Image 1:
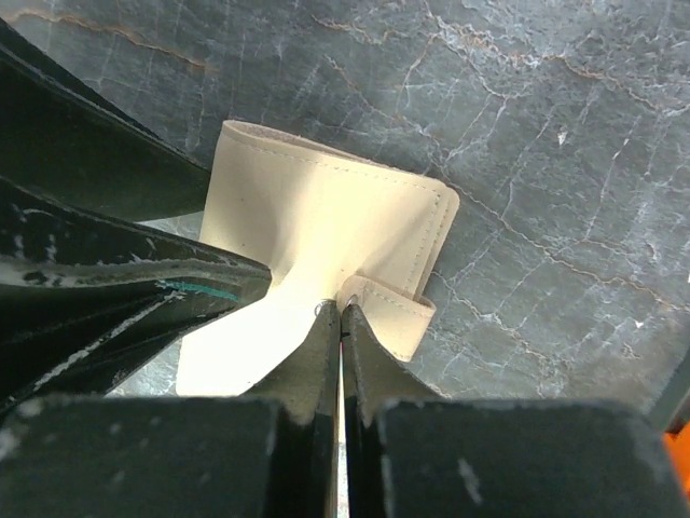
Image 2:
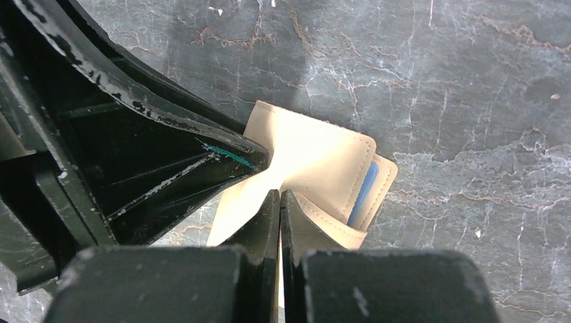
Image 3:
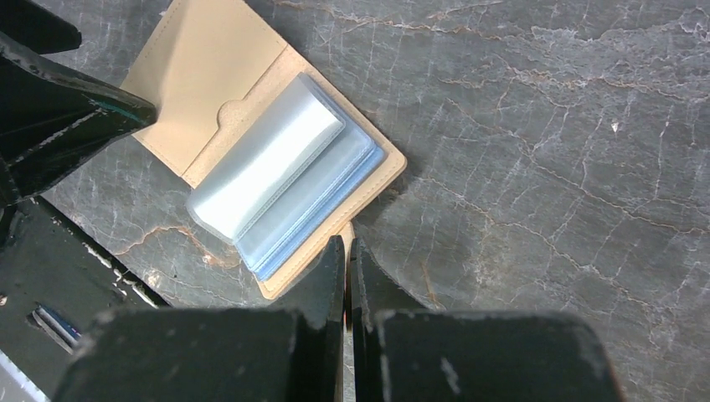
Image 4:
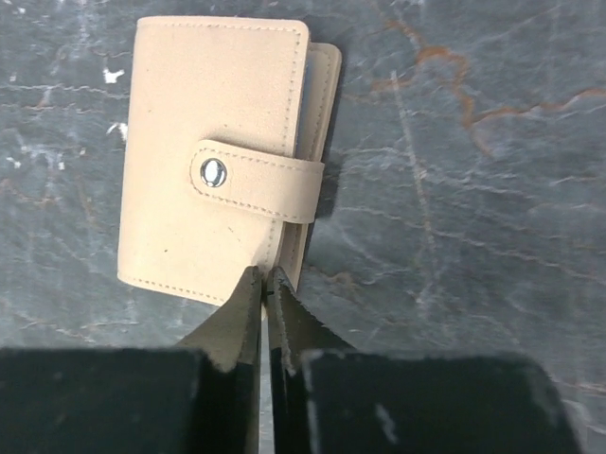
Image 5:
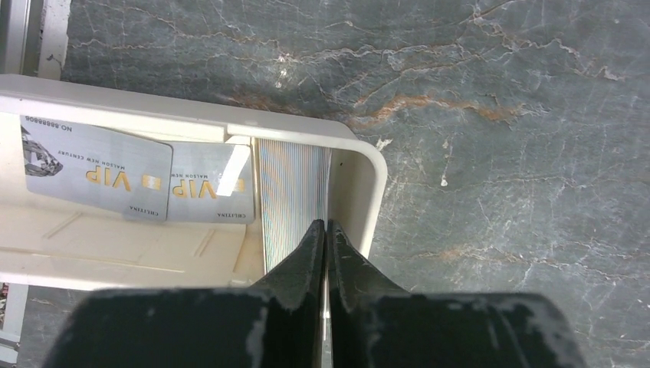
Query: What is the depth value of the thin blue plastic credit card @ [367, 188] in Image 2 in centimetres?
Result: Around 15.4 cm.
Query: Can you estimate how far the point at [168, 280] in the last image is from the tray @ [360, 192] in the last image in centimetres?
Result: Roughly 11.1 cm in a straight line.
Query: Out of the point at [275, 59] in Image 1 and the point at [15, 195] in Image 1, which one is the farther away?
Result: I'd go with the point at [275, 59] in Image 1.
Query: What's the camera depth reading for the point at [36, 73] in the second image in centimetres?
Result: Maybe 6.8 cm.
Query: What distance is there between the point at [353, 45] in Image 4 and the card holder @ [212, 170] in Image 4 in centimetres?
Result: I get 6.6 cm.
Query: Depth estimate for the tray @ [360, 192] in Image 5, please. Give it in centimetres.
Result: Close to 15.8 cm.
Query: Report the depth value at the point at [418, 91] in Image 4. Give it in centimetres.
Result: Its depth is about 14.0 cm.
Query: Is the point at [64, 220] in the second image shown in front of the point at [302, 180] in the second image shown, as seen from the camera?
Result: yes
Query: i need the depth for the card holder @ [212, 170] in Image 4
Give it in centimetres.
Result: The camera is 14.1 cm from the card holder @ [212, 170] in Image 4.
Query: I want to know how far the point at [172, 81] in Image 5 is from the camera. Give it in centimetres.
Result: Estimated at 18.7 cm.
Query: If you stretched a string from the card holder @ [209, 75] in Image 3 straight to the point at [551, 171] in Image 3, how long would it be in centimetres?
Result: Around 18.9 cm, point to point.
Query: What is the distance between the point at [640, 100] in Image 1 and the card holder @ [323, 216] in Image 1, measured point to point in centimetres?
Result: It comes to 10.4 cm.
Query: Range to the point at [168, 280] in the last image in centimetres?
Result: Around 17.2 cm.
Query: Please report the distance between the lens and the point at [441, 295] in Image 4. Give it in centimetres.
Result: About 14.6 cm.
